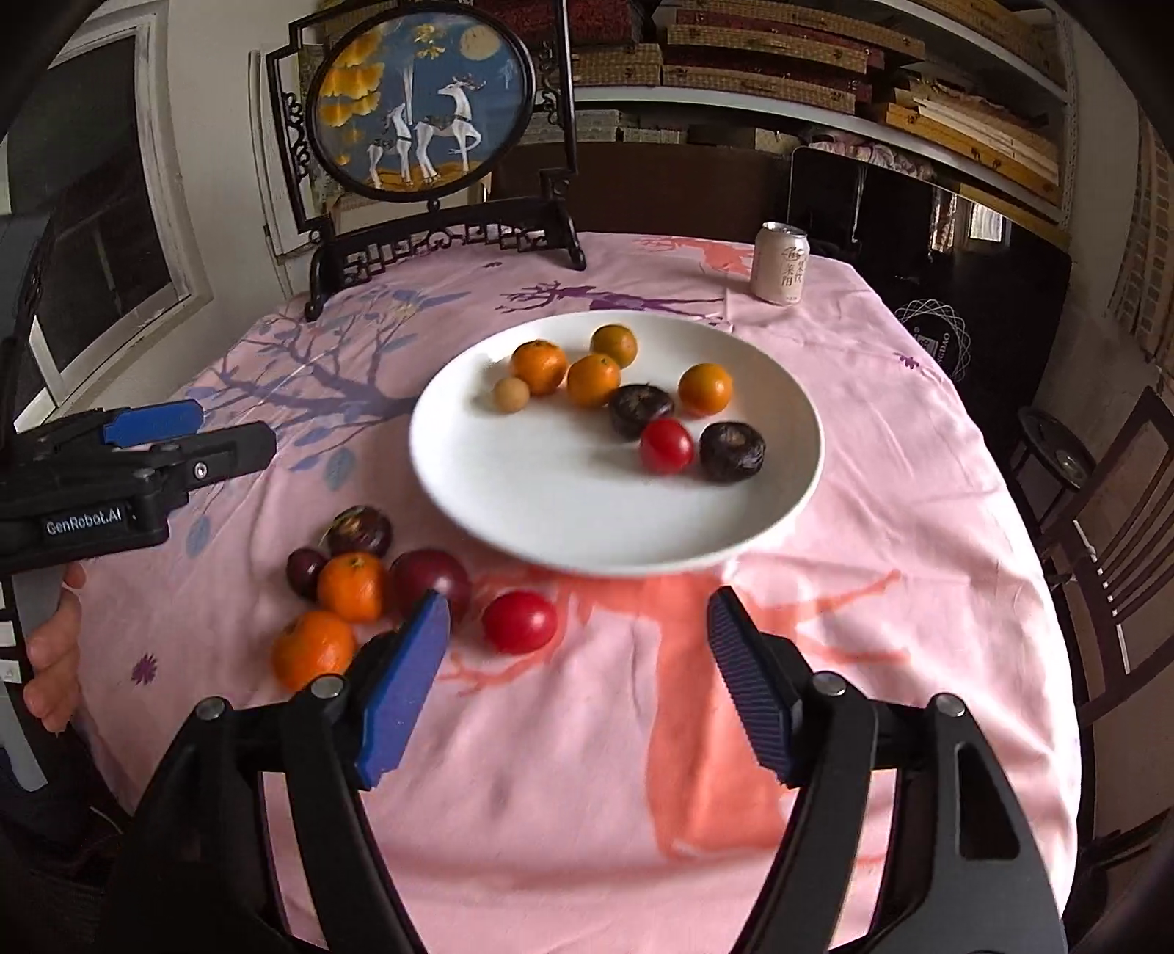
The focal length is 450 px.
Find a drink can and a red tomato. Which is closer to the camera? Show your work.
Drink can: at (782, 262), depth ≈ 42.2 cm
Red tomato: at (666, 445), depth ≈ 24.5 cm
Compare the depths: 24.5 < 42.2
Closer to the camera: red tomato
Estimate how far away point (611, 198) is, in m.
1.065
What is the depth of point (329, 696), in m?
0.064
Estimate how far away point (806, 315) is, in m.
0.431
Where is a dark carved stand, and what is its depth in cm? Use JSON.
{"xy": [434, 219], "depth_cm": 52.3}
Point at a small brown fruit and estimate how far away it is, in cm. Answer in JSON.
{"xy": [511, 393], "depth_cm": 29.8}
